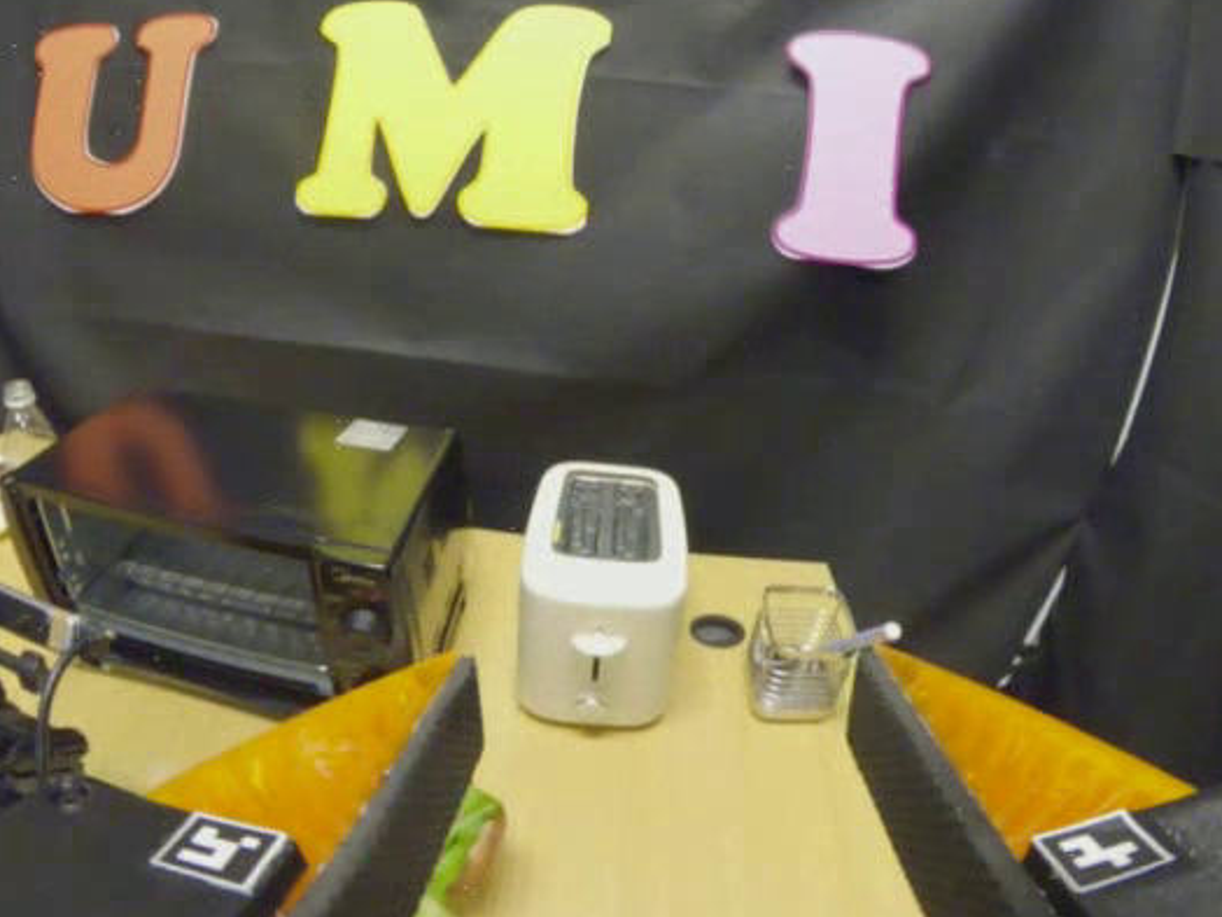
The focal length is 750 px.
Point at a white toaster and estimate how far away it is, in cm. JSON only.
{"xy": [605, 514], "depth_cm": 58.1}
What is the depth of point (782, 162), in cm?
76.9
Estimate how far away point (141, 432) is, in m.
0.55
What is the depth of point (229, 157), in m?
0.77
